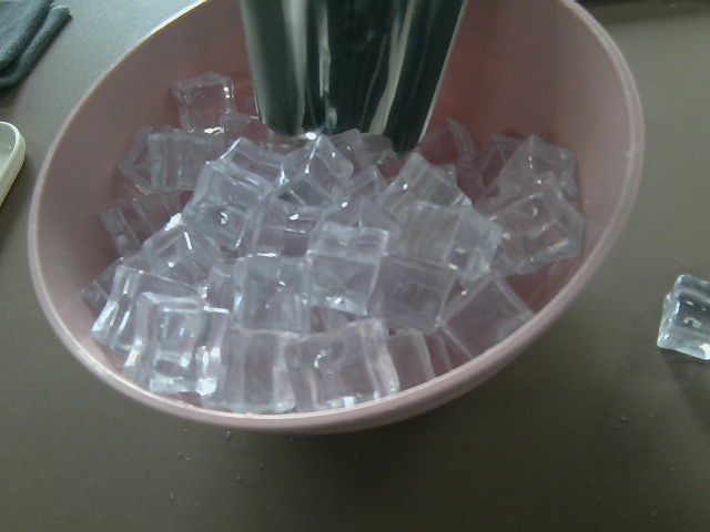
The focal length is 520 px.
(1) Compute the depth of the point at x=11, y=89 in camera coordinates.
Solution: 394 mm
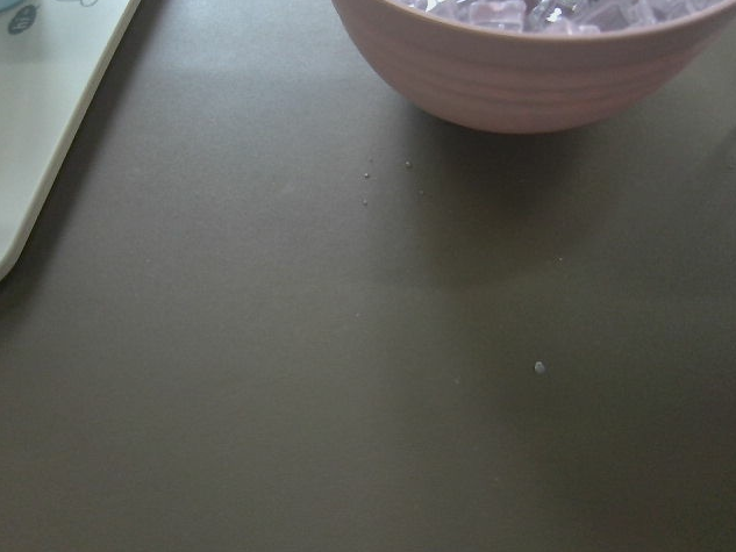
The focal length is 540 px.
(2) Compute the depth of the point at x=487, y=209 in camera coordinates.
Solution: 266 mm
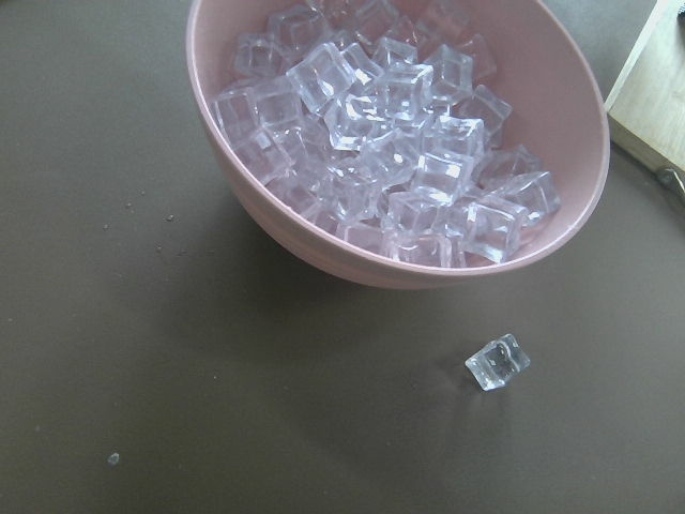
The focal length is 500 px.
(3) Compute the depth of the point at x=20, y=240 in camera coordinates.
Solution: 263 mm
